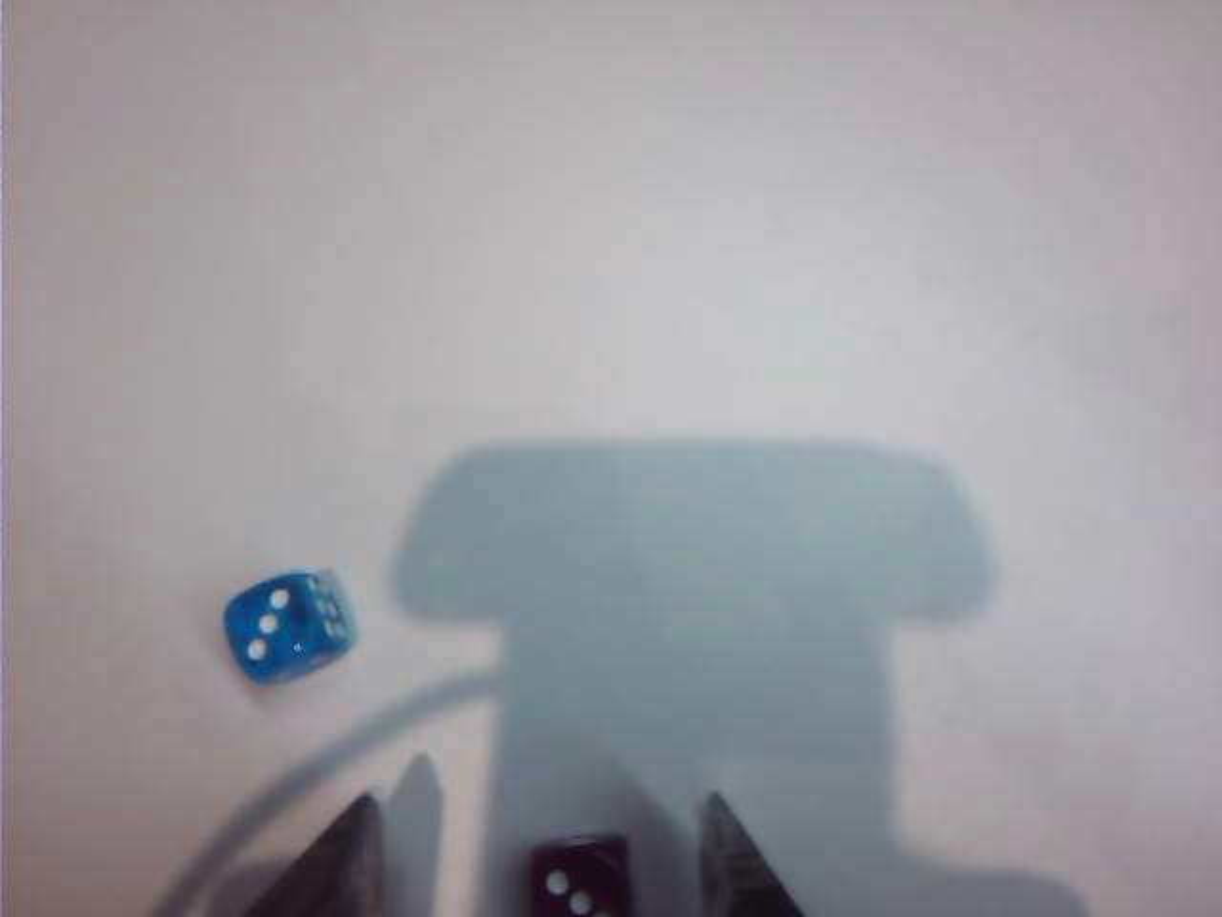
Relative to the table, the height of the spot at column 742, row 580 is 0 mm.
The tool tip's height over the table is 24 mm.
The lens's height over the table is 125 mm.
